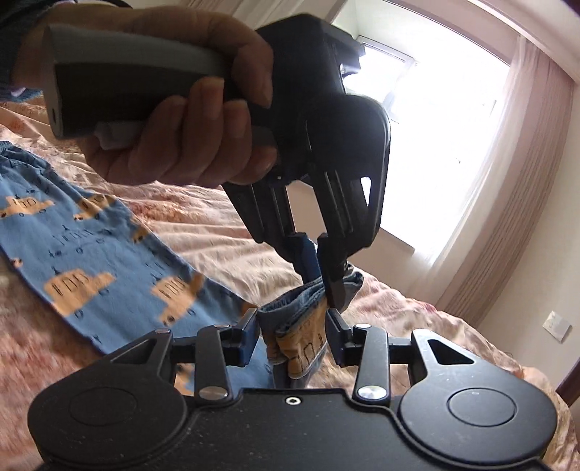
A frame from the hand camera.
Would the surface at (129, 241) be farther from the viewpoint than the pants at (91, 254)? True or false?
true
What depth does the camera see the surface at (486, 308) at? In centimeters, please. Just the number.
137.0
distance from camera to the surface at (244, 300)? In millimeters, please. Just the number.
307
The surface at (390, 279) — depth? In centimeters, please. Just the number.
166.2
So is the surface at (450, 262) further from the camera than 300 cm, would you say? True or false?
false
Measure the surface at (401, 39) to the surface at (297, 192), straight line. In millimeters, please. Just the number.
1993
